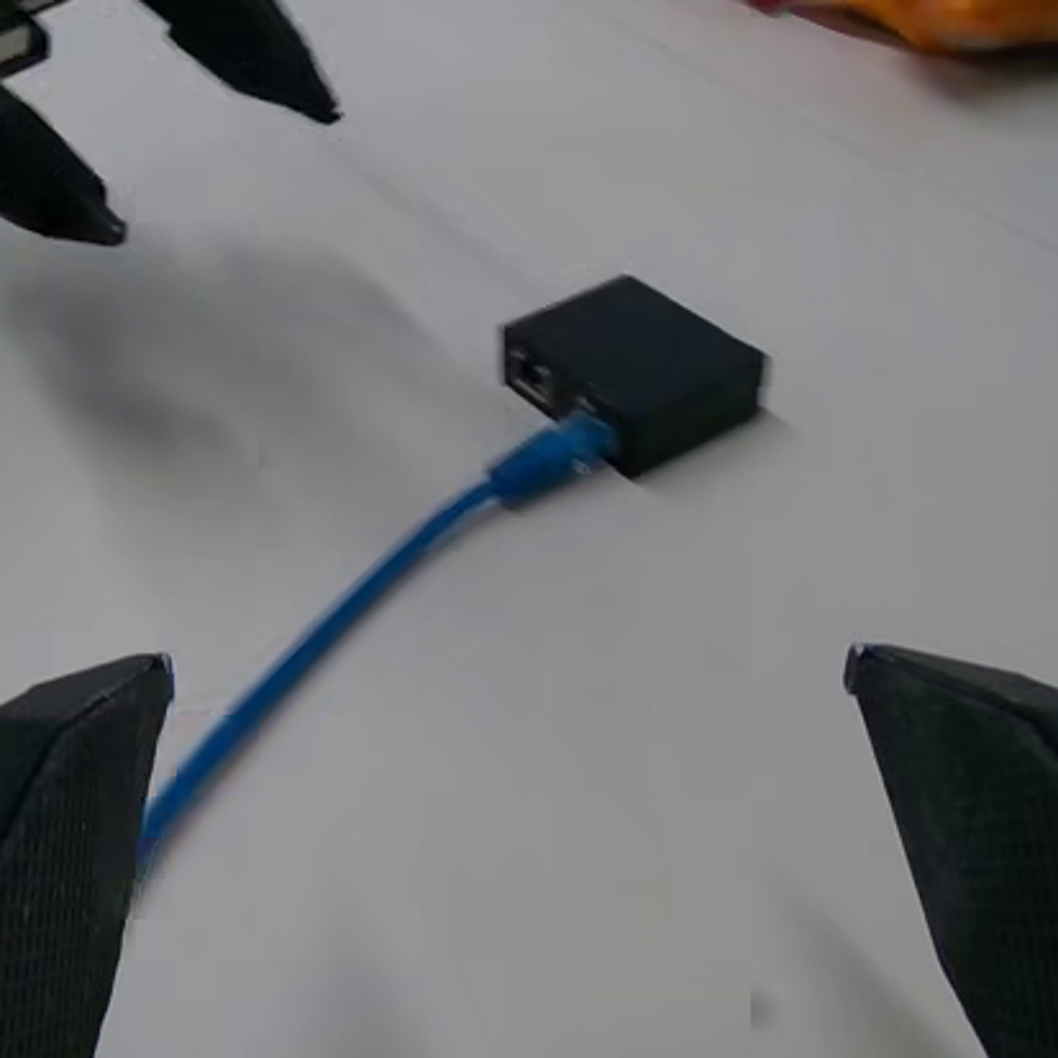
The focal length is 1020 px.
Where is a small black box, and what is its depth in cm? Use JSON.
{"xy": [618, 349], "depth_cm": 25.3}
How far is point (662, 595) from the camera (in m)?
0.22
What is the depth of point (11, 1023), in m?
0.06
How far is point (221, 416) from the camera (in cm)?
27.4
